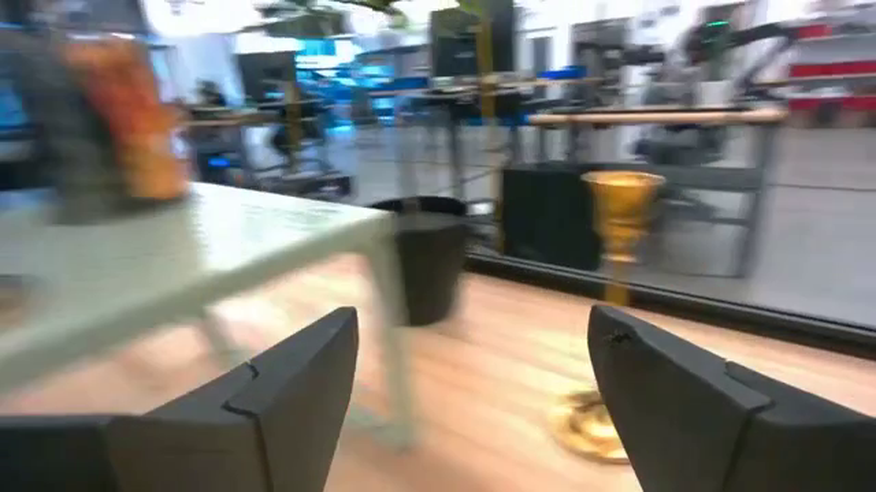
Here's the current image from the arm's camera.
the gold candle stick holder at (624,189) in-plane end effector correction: right 8.3cm; up 0.7cm
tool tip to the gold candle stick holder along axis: 12.0cm
